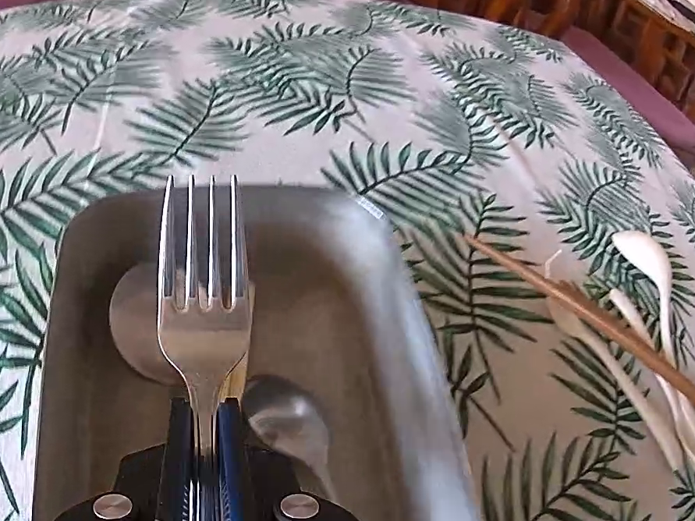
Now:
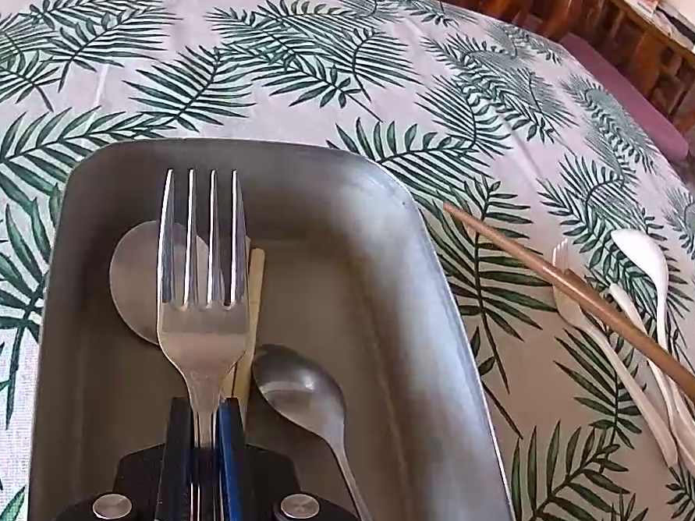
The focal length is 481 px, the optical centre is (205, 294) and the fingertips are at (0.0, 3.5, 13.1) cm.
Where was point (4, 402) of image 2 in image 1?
[19, 435]
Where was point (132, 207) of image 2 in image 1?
[131, 246]
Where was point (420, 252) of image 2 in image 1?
[398, 282]
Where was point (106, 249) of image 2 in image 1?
[107, 288]
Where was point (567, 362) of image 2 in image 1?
[564, 372]
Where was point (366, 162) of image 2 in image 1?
[352, 192]
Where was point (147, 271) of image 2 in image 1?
[147, 310]
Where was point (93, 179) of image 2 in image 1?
[95, 221]
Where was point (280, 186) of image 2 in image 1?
[265, 223]
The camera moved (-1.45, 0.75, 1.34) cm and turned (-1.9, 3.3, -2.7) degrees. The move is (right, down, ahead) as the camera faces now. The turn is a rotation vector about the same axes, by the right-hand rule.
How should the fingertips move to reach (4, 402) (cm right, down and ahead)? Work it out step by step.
In image 1: (19, 435)
Lens distortion: too large to triangulate
Depth by eye: about 16.2 cm
Right of the camera: about -7.4 cm
Down from the camera: about 4.0 cm
From the fingertips = (right, down, depth) - fingertips = (-7.4, 4.0, 16.2) - (0.0, 3.5, 13.1) = (-7.4, 0.5, 3.1) cm
Would the fingertips close on that exact spot? no
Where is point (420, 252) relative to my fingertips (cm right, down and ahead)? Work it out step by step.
In image 1: (398, 282)
Lens distortion: too large to triangulate
Depth by eye: about 15.4 cm
Right of the camera: about 7.5 cm
Down from the camera: about -1.4 cm
From the fingertips = (right, down, depth) - fingertips = (7.5, -1.4, 15.4) - (0.0, 3.5, 13.1) = (7.5, -4.9, 2.3) cm
Would the fingertips close on that exact spot? no
